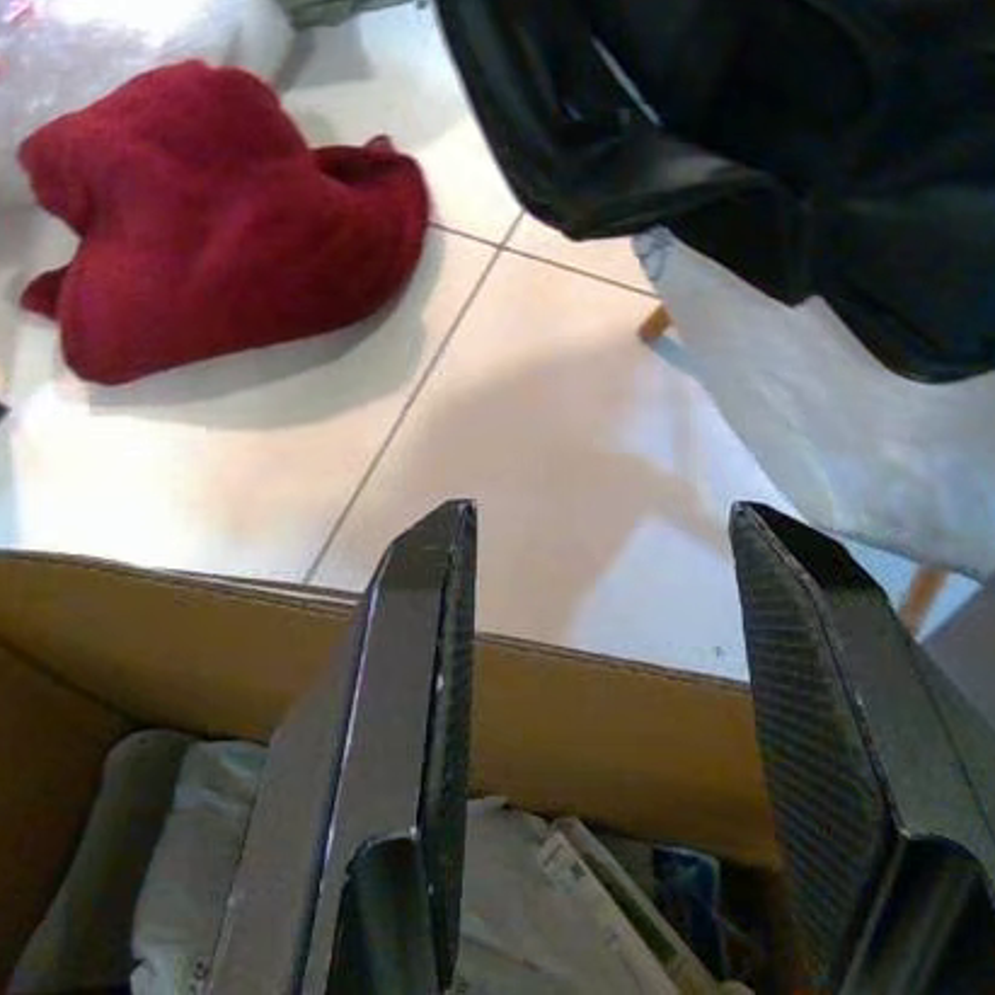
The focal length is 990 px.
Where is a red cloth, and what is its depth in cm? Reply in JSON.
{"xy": [228, 238], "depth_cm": 82.7}
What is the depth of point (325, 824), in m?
0.07
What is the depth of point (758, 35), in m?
0.36
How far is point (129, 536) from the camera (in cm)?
82.2
